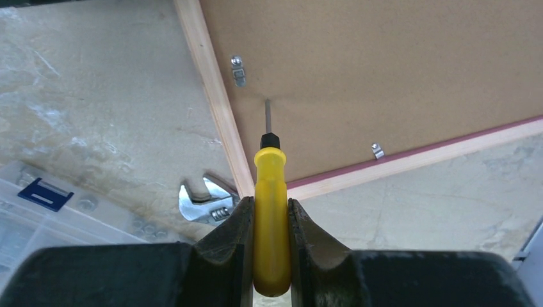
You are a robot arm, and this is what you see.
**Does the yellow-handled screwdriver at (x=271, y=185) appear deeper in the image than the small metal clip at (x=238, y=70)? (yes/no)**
no

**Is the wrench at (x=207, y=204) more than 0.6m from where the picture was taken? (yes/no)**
no

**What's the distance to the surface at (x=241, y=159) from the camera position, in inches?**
9.7in

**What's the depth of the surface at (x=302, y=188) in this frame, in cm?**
25.7cm

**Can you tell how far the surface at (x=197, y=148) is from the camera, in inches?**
9.4in

